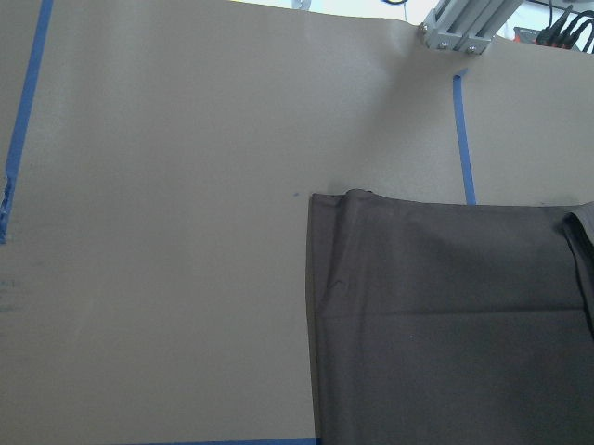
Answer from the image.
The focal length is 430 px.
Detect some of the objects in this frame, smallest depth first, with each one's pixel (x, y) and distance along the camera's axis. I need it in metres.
- blue tape strip: [19, 130], 0.350 m
- dark gray cloth: [437, 324], 0.365 m
- blue tape strip: [458, 106], 0.444 m

